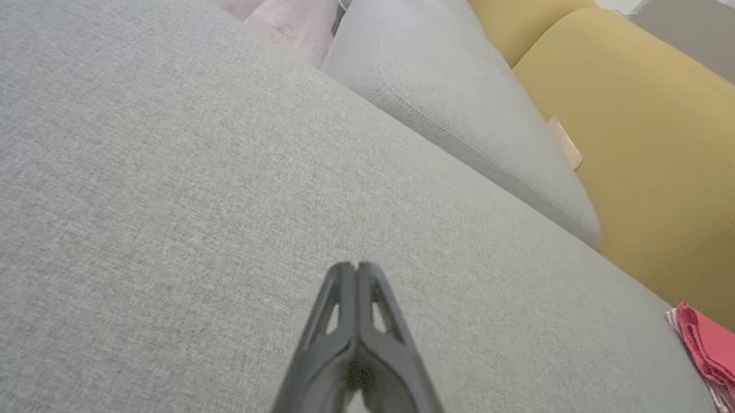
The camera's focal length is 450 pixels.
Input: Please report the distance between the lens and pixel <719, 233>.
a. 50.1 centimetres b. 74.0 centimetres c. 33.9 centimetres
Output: b.
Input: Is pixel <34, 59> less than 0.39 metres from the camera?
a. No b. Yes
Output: b.
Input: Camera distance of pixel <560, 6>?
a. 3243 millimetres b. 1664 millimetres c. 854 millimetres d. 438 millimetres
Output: b.
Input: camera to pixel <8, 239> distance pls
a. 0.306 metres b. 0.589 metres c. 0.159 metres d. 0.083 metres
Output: c.
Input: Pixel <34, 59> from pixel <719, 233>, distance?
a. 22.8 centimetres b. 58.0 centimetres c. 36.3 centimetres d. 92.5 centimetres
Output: d.
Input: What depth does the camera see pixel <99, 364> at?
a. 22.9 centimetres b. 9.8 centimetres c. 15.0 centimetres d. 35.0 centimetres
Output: c.
